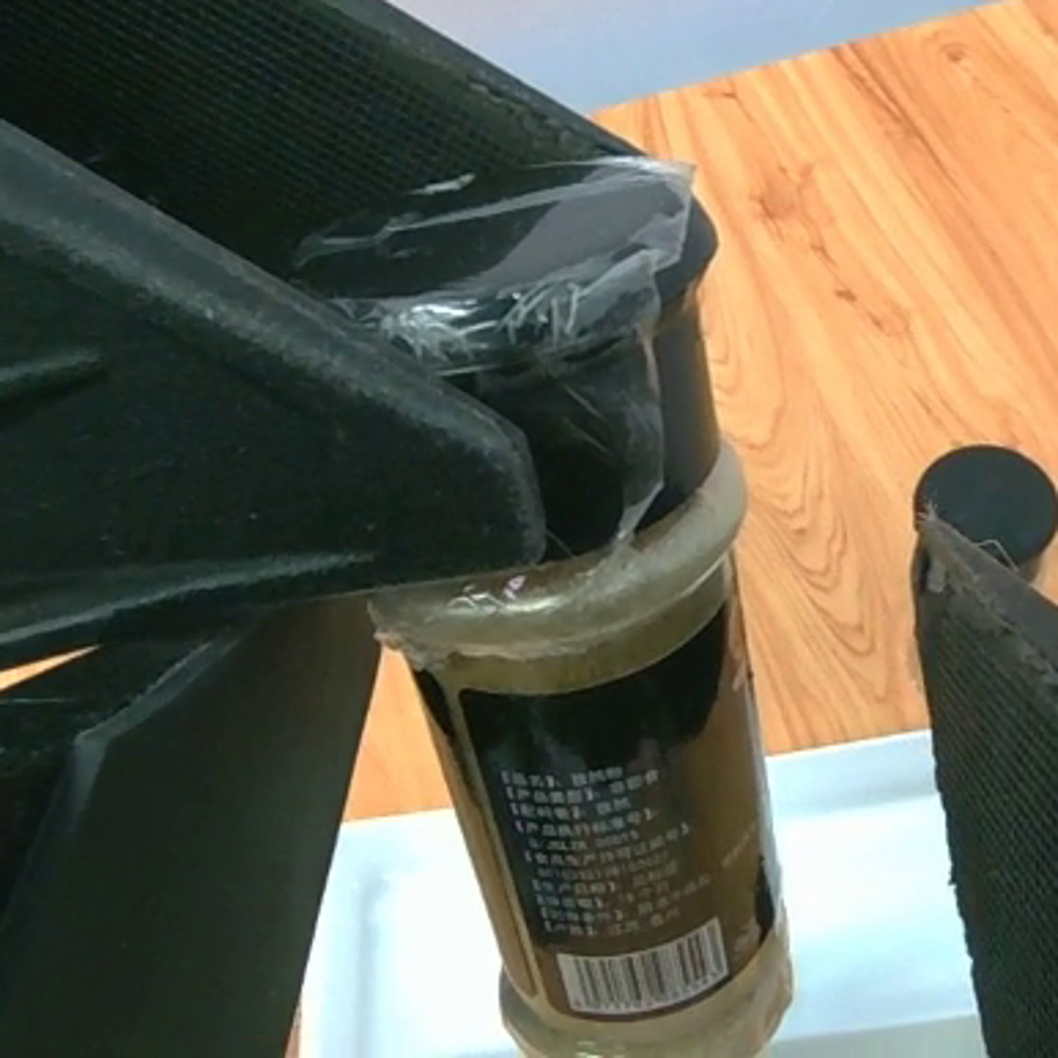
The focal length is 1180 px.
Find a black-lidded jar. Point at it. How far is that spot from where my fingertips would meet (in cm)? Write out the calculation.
Where the fingertips would meet: pixel (637, 547), depth ~ 14.9 cm
Black-lidded jar: pixel (530, 278), depth ~ 9.4 cm
Forward = object depth - fingertip depth = 9.4 - 14.9 = -5.5 cm
Right of the fingertips ~ -0.6 cm
Down from the fingertips ~ -2.9 cm
Straight-line distance = sqrt(forward**2 + right**2 + down**2) = sqrt((-5.5)**2 + (-0.6)**2 + (-2.9)**2) = 6.2 cm
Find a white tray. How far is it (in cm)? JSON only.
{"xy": [401, 963], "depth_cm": 37.1}
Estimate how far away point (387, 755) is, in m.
0.420
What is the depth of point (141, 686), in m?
0.091
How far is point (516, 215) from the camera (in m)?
0.109
